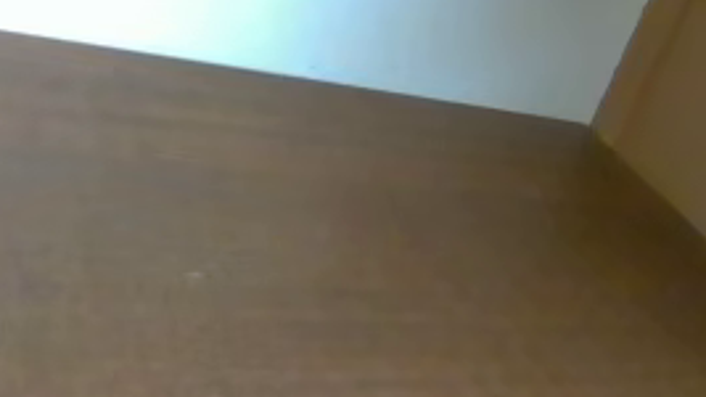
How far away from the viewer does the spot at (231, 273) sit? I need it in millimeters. around 433 mm
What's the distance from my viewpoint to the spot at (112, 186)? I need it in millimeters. around 468 mm
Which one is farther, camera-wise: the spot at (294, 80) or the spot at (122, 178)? the spot at (294, 80)
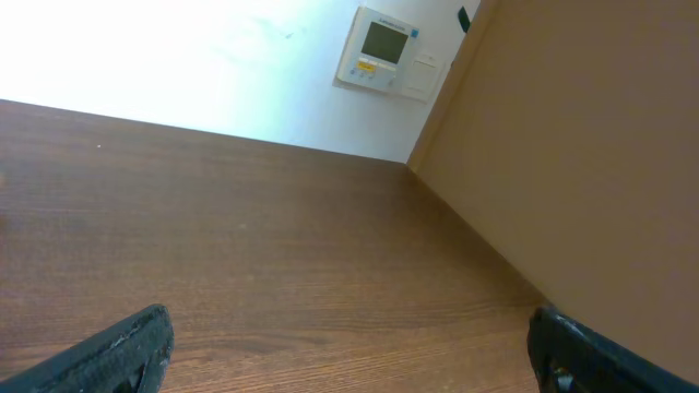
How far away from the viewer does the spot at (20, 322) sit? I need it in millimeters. around 237 mm
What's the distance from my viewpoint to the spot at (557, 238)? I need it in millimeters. around 520 mm
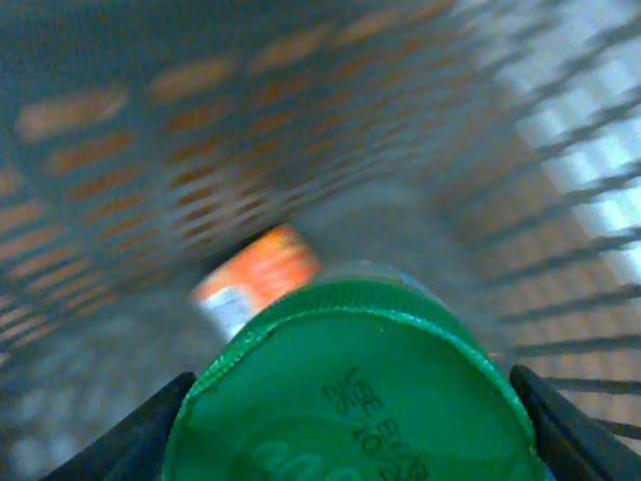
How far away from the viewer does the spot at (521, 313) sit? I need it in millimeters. around 375 mm
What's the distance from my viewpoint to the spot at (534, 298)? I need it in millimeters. around 357 mm
